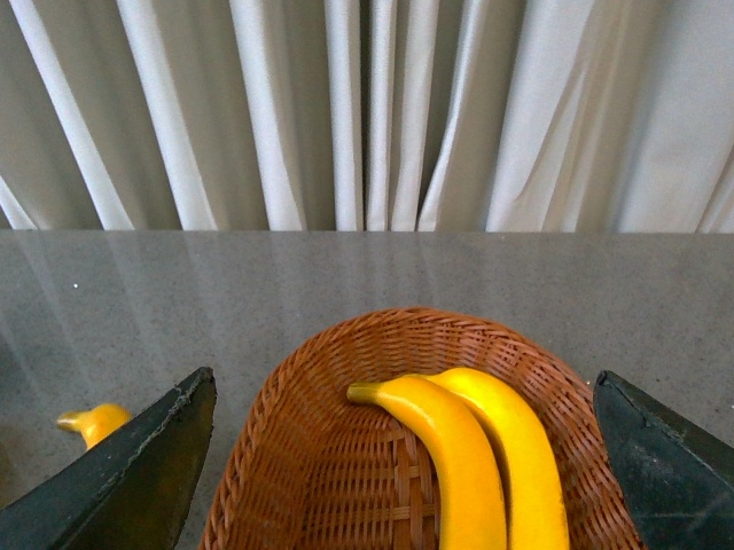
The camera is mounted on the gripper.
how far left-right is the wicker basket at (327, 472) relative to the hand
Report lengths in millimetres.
left: 37
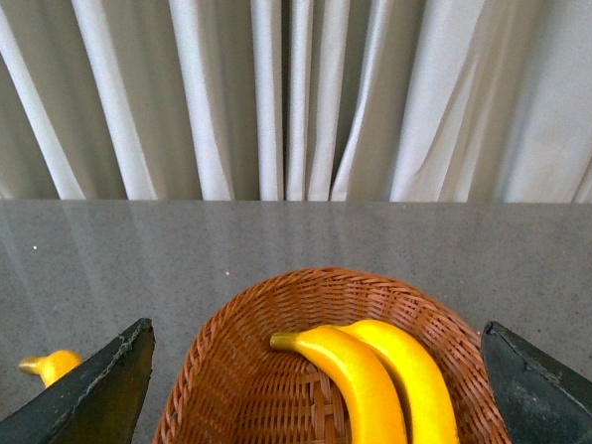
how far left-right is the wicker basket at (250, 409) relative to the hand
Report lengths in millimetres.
left: 37
